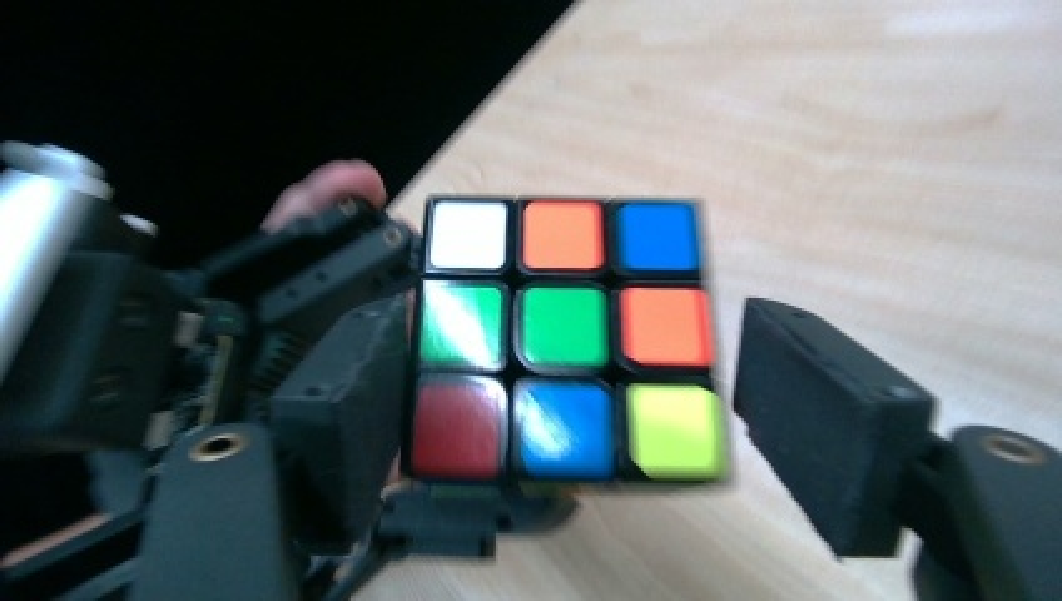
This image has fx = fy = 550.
Would you mind estimating how wide the cube is? (Unit: cm) Reply in plain English.
Answer:
A gripper closing on the cube needs an opening of about 4.7 cm.
